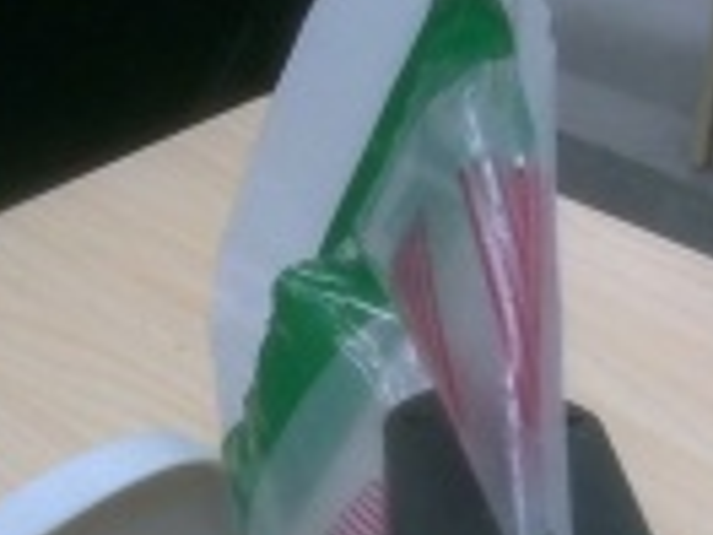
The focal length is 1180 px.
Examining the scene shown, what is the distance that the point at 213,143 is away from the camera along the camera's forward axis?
65.4cm

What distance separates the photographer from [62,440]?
1.474ft

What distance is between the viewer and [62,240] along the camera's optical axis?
0.574m

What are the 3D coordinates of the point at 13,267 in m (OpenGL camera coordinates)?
(-0.161, -0.001, -0.557)

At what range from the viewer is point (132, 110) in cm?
85.6

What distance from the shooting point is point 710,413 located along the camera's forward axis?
449 mm

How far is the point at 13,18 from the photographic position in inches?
29.57

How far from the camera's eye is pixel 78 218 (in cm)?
59.0

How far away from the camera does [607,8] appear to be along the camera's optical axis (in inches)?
101.54

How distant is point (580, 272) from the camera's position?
1.752 ft

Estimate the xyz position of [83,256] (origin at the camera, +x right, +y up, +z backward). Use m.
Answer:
(-0.129, 0.004, -0.560)

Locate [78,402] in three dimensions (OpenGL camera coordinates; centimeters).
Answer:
(-11.1, -5.5, -47.0)
